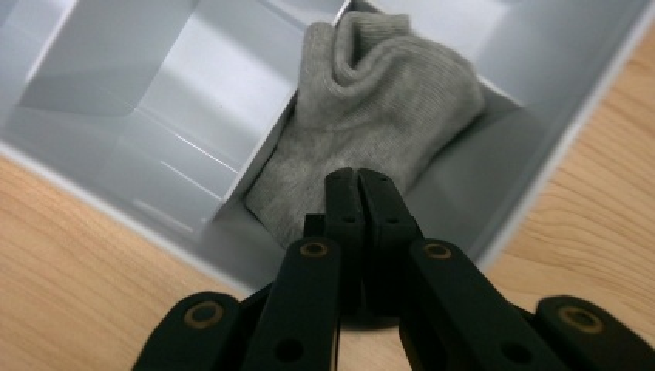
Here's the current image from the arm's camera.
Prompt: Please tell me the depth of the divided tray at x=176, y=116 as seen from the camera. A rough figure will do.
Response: 6 inches.

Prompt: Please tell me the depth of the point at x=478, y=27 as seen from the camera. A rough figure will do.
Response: 6 inches.

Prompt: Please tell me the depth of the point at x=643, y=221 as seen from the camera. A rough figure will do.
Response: 6 inches.

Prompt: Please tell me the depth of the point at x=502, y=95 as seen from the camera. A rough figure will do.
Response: 4 inches.

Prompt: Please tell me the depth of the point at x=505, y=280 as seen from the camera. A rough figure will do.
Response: 6 inches.

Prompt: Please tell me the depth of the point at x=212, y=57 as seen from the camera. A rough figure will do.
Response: 6 inches.

